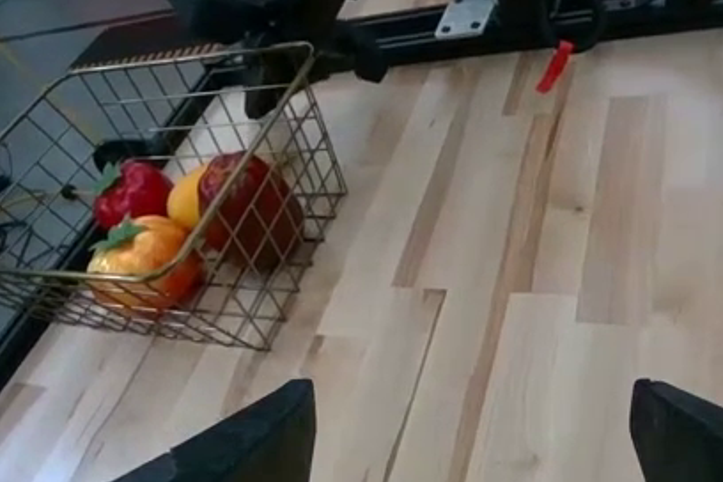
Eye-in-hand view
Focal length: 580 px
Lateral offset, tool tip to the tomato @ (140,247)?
left 21.9 cm
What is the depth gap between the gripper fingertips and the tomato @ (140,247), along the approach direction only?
about 31.2 cm
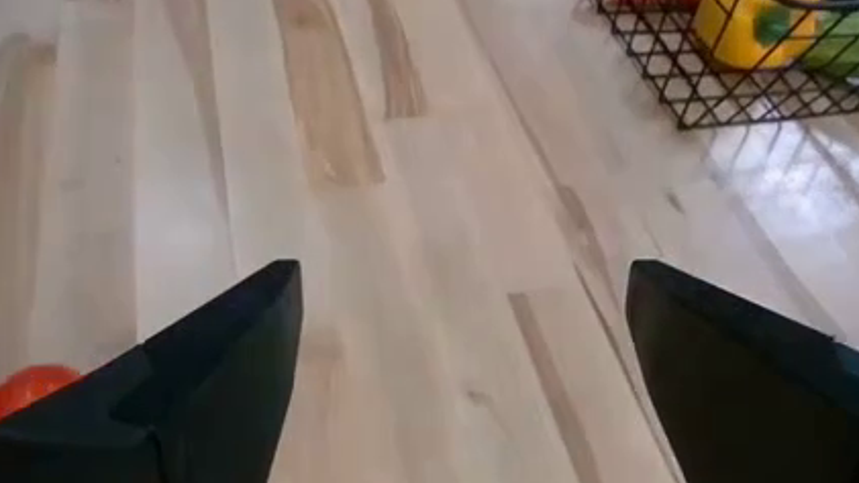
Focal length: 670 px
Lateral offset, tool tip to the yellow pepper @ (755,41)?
right 22.4 cm
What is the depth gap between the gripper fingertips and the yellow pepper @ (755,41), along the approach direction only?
about 37.9 cm
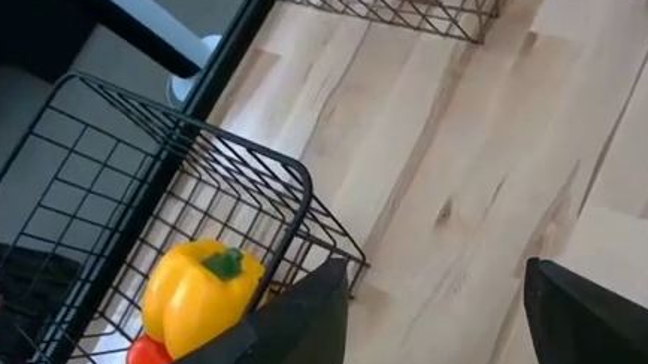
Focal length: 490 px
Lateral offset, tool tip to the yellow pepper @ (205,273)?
left 14.0 cm
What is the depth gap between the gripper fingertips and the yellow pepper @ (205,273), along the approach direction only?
about 19.4 cm
